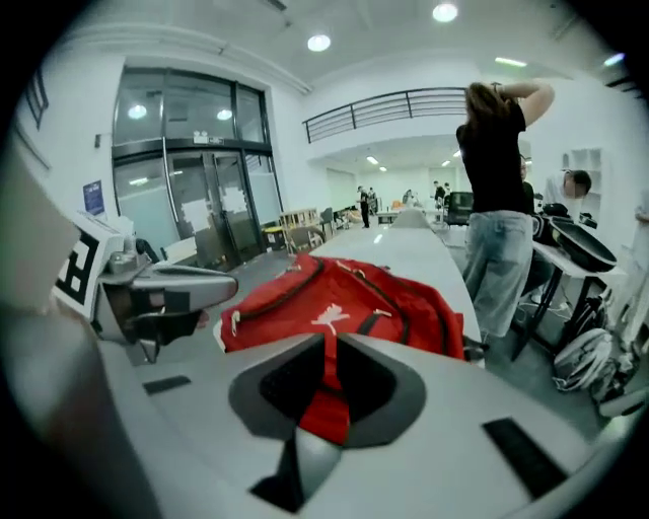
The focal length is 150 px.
camera to the spot at (250, 280) distance pls
(in m) Reply in plain English. Answer: The image puts the spot at (250, 280) at a depth of 2.40 m.
For the spot at (267, 222) and the spot at (266, 262), whose distance to the camera is larger? Reply in plain English. Answer: Ranking the spot at (267, 222) and the spot at (266, 262) by depth, the farther comes out as the spot at (267, 222).
Estimate the camera's range to the spot at (205, 218). (in m) Reply in plain English. Answer: The range from the camera to the spot at (205, 218) is 2.40 m.
